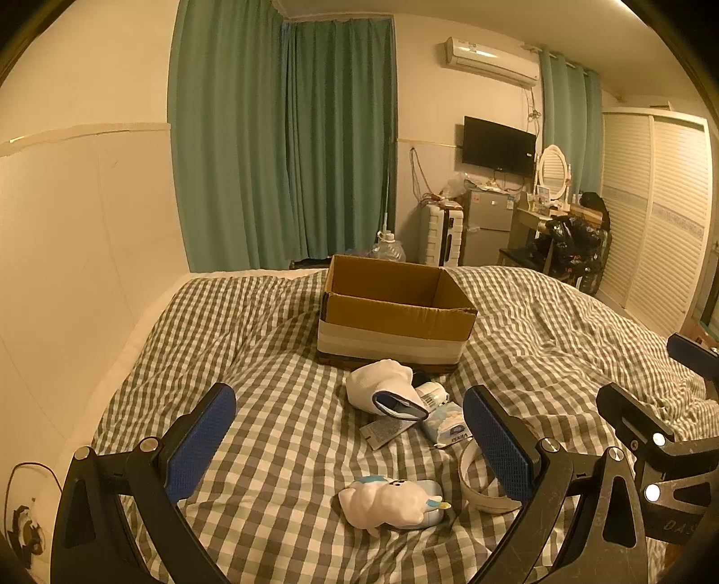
Input: Next: the white rolled sock seen at x=382, y=389 or the white plush toy seen at x=391, y=499, which is closer to the camera?
Output: The white plush toy
Input: what is distance of the small tube seen at x=432, y=395 to the camera
Don't use digits.
Output: Thirteen inches
Input: Depth reading at the open cardboard box seen at x=396, y=315? Don't use digits.
Output: Thirteen inches
Input: How far is the bed stand green curtains seen at x=288, y=148 from where the picture was taken? Don't use digits.
Output: Seventy-eight inches
Input: Check if the tissue pack seen at x=447, y=427 is closer to camera than the dressing table seen at x=533, y=215. Return a boolean.
Output: True
Input: The spot at x=286, y=246 is how far from the camera? Don't use digits.
Output: Eighty-six inches
